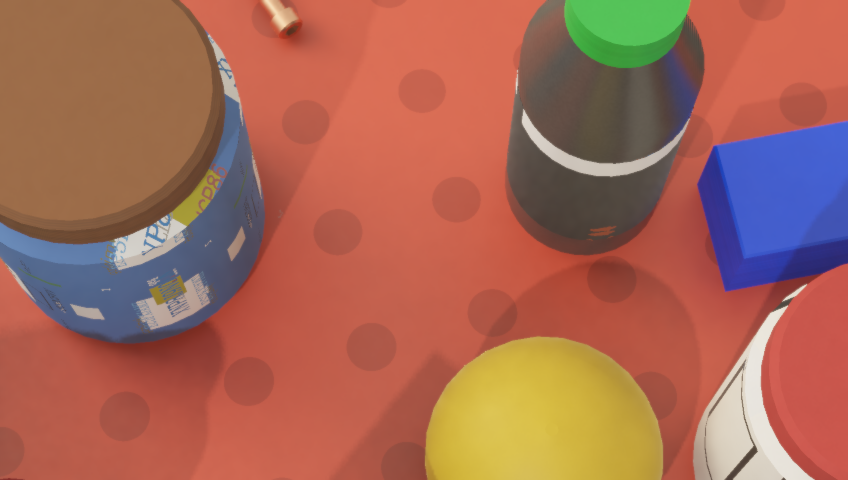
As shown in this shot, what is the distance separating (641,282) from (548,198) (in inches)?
2.07

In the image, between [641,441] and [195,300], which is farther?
[195,300]

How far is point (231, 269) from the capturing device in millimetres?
515

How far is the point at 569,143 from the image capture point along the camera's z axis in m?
0.46

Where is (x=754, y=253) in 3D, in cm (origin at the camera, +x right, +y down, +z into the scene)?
(9.6, 0.4, 50.8)

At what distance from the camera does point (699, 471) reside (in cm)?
50.7

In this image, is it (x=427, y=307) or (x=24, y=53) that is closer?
(x=24, y=53)

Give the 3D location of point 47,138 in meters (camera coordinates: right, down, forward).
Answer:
(-0.096, -0.026, 0.444)

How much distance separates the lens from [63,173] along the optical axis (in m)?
0.44

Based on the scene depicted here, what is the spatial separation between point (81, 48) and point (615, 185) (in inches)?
5.91

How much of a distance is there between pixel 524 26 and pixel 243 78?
93 mm

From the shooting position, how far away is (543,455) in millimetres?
457

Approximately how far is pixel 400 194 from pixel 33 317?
0.12 meters

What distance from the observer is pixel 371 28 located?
56.9 centimetres

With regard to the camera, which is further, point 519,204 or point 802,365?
point 519,204

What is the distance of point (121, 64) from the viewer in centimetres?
45.1

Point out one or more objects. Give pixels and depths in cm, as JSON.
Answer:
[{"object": "bottle", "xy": [599, 118], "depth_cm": 45.0}]

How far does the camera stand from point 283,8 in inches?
22.18
